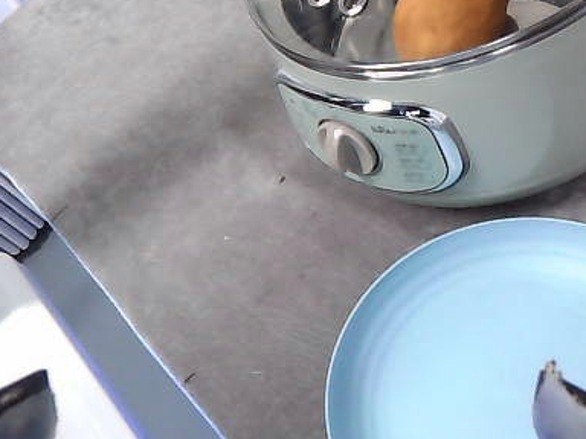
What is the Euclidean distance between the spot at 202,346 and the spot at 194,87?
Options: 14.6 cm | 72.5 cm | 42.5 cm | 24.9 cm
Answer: 24.9 cm
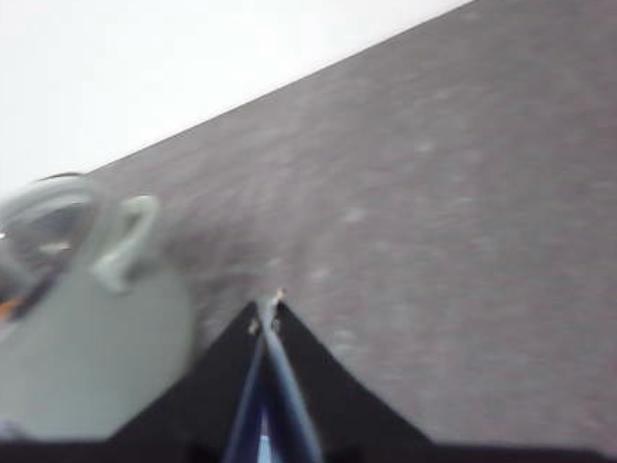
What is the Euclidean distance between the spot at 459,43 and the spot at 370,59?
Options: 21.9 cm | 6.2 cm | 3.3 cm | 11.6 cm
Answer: 11.6 cm
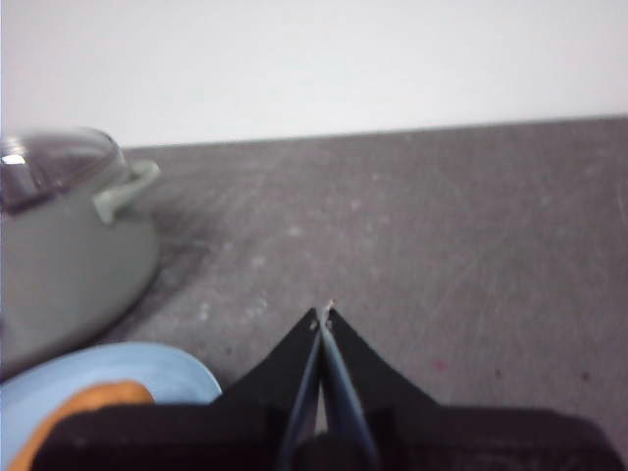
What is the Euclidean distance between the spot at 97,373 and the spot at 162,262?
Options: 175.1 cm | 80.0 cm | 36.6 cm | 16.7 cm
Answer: 16.7 cm
